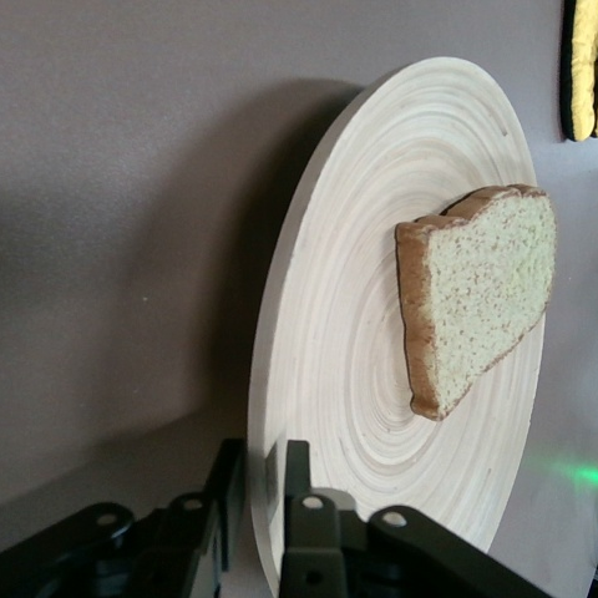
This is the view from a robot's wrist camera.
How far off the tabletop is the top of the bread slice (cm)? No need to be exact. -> It reaches 6cm.
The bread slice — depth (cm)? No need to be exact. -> It's 28cm away.
